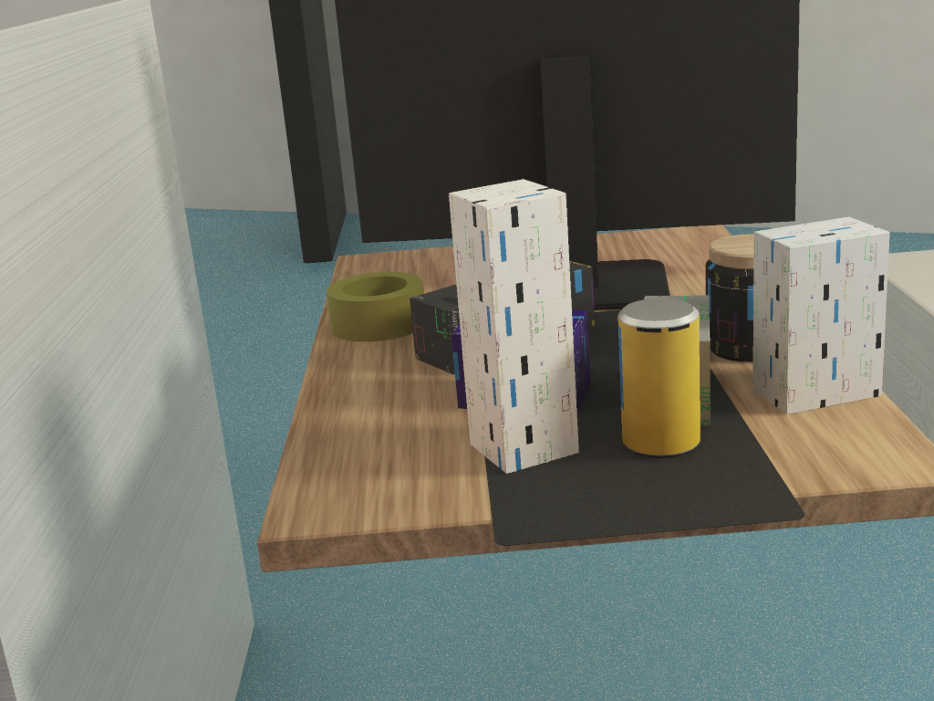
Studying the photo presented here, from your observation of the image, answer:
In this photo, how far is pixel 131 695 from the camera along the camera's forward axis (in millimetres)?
1219

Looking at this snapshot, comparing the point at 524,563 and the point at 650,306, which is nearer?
the point at 650,306

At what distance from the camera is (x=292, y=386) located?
2.86 meters

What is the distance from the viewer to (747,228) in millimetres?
3891

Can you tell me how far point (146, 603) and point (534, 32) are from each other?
781mm

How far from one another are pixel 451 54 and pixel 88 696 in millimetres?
788

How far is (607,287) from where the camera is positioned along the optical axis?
1.39m

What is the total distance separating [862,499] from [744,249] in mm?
323

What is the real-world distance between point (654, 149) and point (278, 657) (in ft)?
3.21

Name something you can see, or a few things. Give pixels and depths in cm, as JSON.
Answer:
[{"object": "box", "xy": [819, 313], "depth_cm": 100.7}, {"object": "monitor", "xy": [575, 115], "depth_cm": 131.8}]

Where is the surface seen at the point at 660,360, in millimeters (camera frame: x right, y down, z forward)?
(157, 8, 936)

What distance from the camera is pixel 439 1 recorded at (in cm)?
131.5

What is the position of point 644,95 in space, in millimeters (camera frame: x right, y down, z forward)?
(204, -293, 1328)

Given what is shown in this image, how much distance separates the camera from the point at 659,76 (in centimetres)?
131.9

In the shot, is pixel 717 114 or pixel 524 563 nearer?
pixel 717 114

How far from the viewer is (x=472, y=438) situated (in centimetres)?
101.8

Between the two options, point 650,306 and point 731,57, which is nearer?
point 650,306

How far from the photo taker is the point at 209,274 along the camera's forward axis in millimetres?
3890
